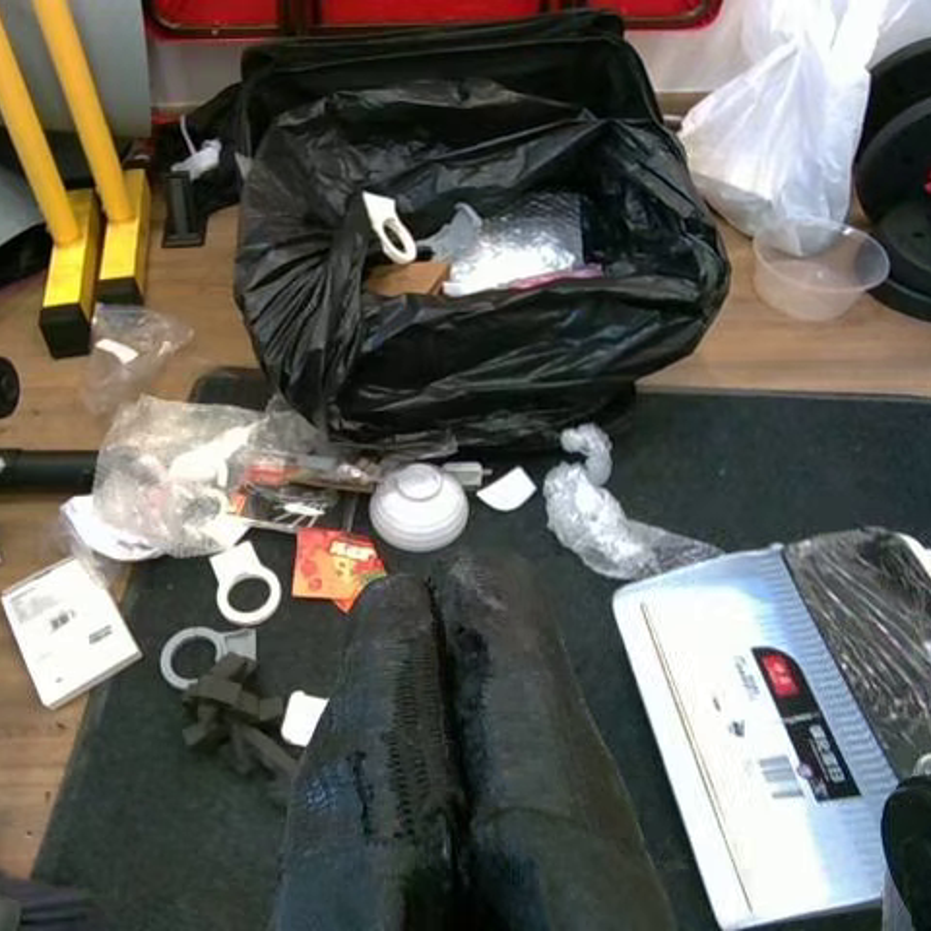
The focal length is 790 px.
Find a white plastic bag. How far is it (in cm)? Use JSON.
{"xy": [769, 140], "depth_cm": 112.6}
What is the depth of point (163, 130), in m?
1.281
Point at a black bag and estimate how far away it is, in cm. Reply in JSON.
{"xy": [507, 367], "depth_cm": 82.3}
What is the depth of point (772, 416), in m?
0.951
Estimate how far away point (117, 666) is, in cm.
74.9
